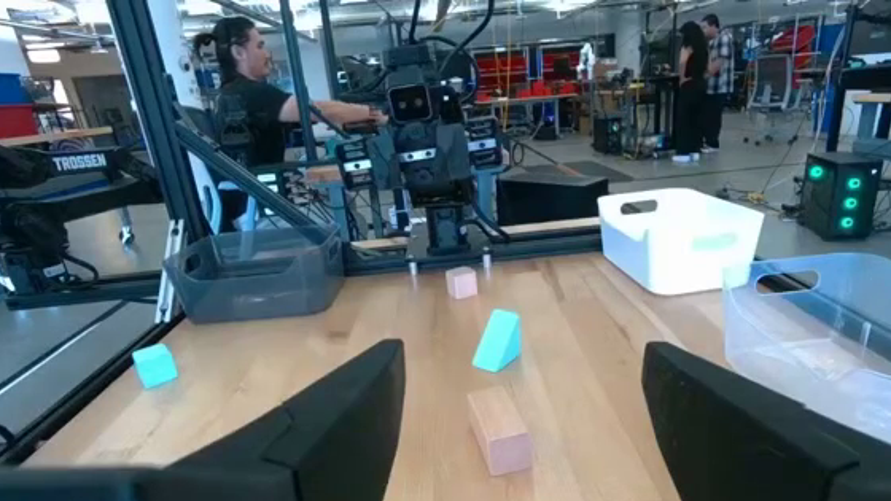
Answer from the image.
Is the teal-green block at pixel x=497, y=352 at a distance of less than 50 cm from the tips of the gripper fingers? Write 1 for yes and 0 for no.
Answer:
1
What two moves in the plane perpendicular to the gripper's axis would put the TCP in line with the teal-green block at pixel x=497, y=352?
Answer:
0.8 cm right and 17.0 cm down
